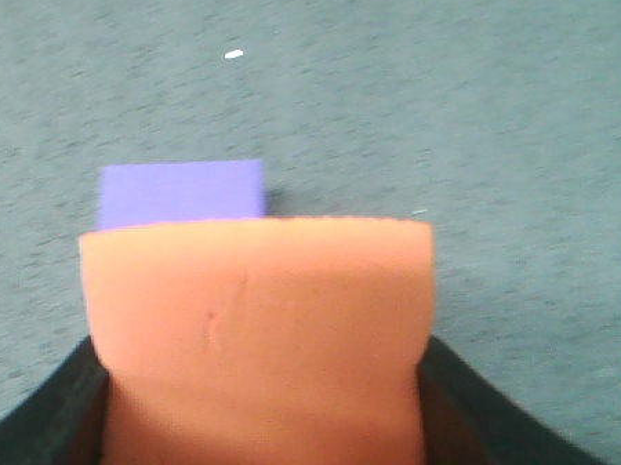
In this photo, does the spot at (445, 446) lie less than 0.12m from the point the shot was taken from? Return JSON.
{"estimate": true}
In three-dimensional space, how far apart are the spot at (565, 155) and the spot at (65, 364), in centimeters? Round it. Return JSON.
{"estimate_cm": 28}
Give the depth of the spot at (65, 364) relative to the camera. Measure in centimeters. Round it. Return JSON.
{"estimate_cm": 10}
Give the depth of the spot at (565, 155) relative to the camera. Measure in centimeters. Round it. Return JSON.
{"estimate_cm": 32}
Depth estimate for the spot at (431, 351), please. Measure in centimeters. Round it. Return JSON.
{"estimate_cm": 11}
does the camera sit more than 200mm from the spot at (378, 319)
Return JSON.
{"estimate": false}
